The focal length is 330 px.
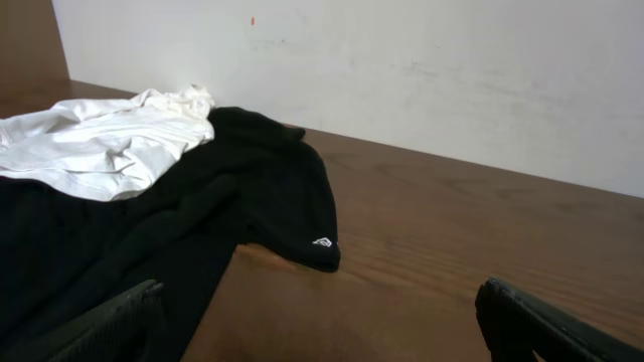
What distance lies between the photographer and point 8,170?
0.30 metres

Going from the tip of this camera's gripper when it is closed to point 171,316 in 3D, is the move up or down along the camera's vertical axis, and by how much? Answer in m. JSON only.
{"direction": "down", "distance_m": 0.070}

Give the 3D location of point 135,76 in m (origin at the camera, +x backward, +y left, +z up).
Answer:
(-0.606, 0.354, 0.196)

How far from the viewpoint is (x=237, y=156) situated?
0.44 m

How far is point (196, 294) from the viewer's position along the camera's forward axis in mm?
273

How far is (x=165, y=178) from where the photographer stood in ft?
1.25

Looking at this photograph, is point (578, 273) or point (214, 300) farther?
point (578, 273)

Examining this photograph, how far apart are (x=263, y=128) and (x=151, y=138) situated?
173 millimetres

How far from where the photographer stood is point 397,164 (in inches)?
21.82

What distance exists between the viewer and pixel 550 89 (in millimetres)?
545

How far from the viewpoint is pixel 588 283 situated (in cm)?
37.7

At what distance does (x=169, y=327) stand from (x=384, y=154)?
1.424ft

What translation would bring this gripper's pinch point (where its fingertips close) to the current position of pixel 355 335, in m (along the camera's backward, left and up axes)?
(-0.173, -0.027, -0.093)

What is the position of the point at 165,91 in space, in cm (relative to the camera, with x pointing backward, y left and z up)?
(-61.3, 30.0, 17.1)

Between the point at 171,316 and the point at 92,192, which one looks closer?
the point at 171,316

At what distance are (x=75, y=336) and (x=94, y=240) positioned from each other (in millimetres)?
274

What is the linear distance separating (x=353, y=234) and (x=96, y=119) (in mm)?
409

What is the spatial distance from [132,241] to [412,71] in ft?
1.57

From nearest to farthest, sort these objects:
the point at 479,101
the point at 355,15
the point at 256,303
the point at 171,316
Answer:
the point at 171,316, the point at 256,303, the point at 355,15, the point at 479,101

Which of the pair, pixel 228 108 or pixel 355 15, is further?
pixel 228 108

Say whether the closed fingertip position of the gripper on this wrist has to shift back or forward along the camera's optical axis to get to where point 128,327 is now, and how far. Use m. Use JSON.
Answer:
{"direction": "back", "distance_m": 0.018}

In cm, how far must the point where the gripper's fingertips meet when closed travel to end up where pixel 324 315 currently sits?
20.2

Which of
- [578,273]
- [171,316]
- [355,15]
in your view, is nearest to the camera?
[171,316]

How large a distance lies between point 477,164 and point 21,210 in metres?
0.65

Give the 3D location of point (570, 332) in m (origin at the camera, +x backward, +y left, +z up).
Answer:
(-0.066, -0.050, -0.031)

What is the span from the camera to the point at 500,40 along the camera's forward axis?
0.51 m

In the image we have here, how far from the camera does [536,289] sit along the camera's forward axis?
0.35 meters
